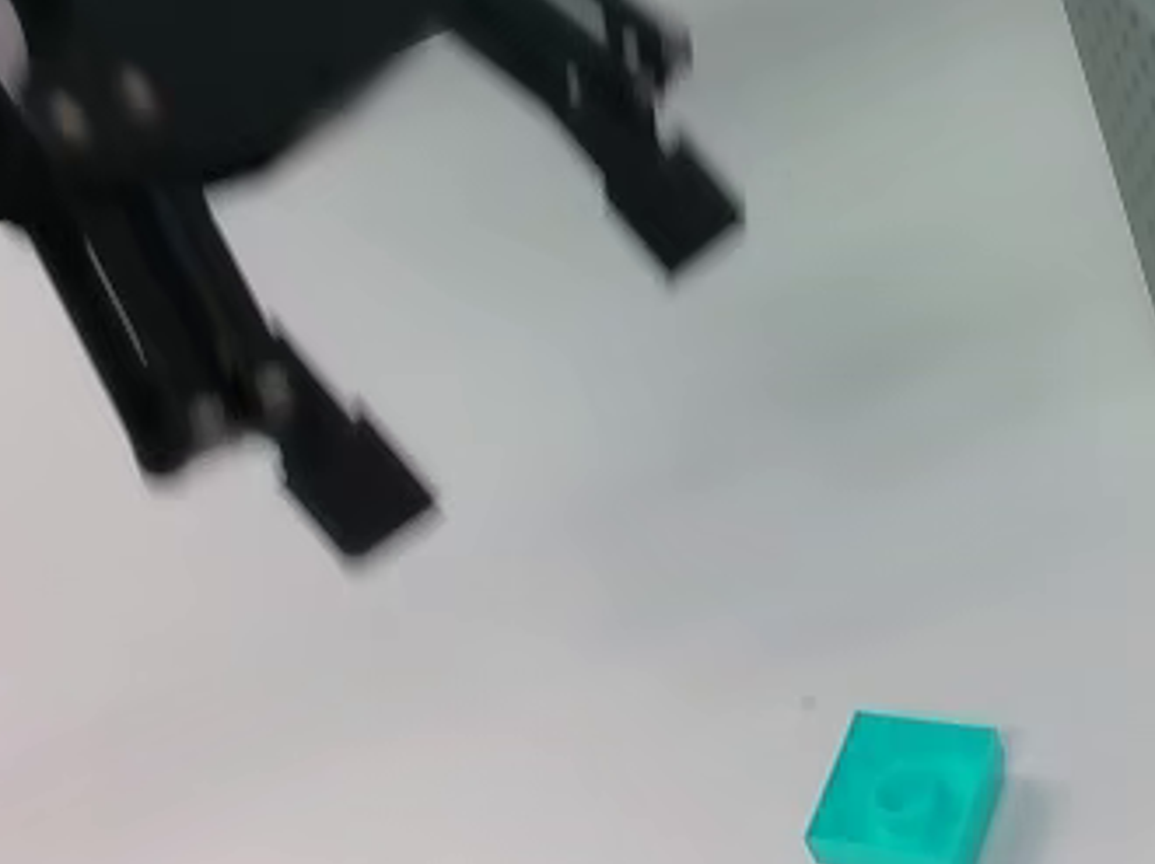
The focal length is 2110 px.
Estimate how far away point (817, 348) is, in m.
0.54
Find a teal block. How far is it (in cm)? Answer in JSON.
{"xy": [911, 792], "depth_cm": 41.3}
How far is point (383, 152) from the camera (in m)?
0.69
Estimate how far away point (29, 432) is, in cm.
62.4
